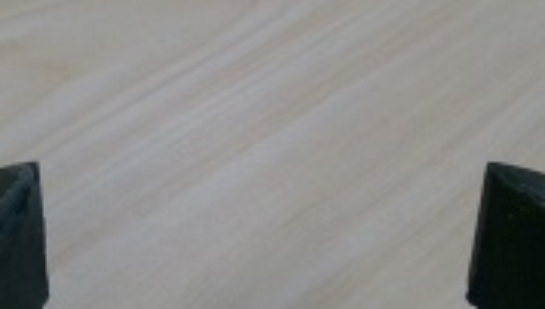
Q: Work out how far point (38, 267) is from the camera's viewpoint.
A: 0.093 m
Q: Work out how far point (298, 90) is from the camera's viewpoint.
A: 0.219 m
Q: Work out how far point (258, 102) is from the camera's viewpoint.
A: 0.210 m
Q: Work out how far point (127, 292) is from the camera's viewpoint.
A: 0.155 m
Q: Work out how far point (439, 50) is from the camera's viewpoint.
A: 0.258 m
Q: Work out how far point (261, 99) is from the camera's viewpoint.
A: 0.211 m
